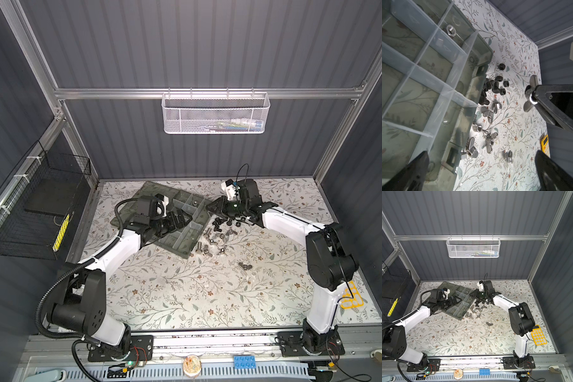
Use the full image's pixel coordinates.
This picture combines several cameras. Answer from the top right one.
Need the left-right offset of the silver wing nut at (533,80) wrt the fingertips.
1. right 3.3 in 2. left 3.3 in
1
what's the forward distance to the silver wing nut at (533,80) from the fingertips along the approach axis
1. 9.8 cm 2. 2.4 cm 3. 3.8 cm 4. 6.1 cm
1
